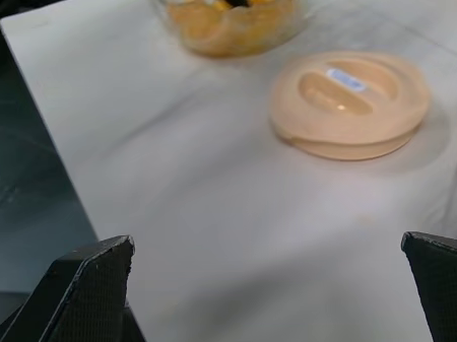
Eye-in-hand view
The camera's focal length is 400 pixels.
Query: Looking at the peach-coloured lid, how wide is it? (Unit: centimeters) Roughly is fine. Return JSON.
Result: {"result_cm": 13}
Query: Camera-to-peach-coloured lid range? (Unit: centimeters) Roughly is fine. Return JSON.
Result: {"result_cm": 34}
